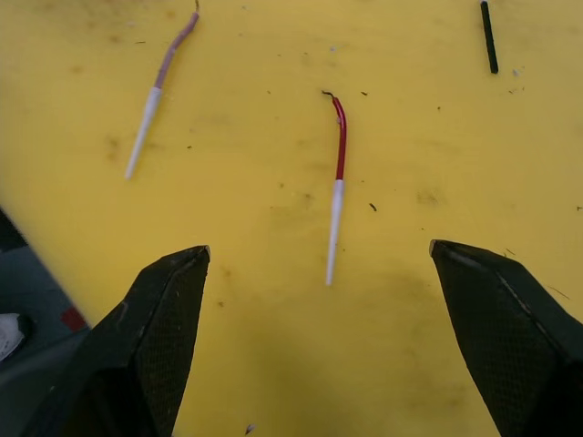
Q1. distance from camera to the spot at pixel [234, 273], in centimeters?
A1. 13.8 cm

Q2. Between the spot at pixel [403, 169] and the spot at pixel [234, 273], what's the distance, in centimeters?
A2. 8.9 cm

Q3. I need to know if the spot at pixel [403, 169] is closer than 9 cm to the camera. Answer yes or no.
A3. no

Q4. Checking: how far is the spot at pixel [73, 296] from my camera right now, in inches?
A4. 5.2 in

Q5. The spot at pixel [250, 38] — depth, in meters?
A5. 0.181 m

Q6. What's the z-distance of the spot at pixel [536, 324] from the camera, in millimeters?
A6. 63 mm

